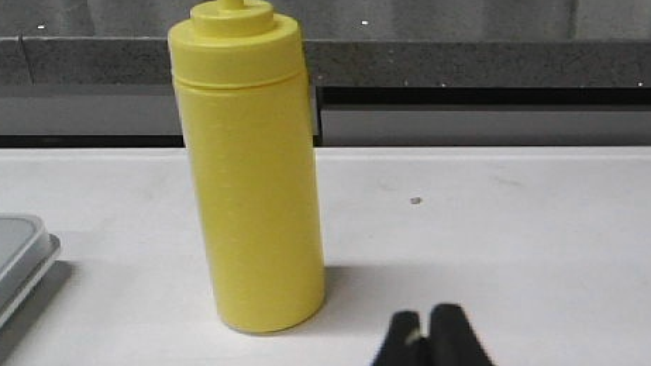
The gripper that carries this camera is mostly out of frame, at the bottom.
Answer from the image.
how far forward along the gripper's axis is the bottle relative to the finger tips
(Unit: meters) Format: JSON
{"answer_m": 0.208}
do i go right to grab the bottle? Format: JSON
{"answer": false}
